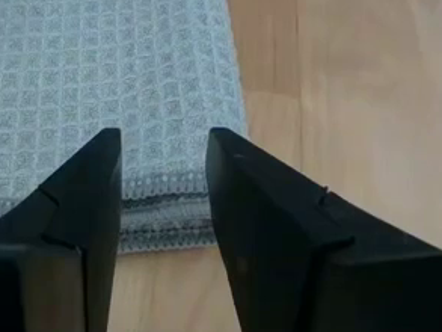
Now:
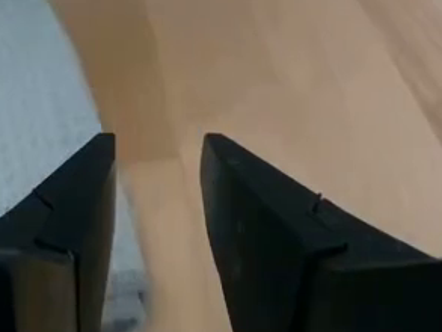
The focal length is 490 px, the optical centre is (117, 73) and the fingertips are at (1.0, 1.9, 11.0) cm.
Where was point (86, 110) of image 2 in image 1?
[214, 26]
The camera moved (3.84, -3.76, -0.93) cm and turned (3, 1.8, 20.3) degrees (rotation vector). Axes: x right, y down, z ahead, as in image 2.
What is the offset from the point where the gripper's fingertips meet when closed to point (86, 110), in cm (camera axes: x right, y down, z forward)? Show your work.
Match in image 1: (214, 26)
Lens distortion: small
Without the rotation = (214, 26) rotated by (-3, -1.8, -20.3) degrees = (180, 24)
Disparity in x = 180 - 86 = 94 px
Pixels from centre = 180 - 117 = 63 px
Depth = (focal length * move right - pixels from centre * move ahead) / disparity = (490 * 3.84 - 63 * (-0.93)) / 94 = (1881.6 - (-58.59)) / 94 = 1940.19 / 94 = 20.6 cm
Right of the camera = (x - centre x) * depth / focal length = (86 - 117) * 20.6 / 490 = -1.3 cm
Down from the camera = (y - centre y) * depth / focal length = (110 - 73) * 20.6 / 490 = 1.6 cm
Offset = (right, down, depth) - fingertips = (-1.3, 1.6, 20.6) - (1.0, 1.9, 11.0) = (-2.3, -0.3, 9.6) cm
Between the fingers? no
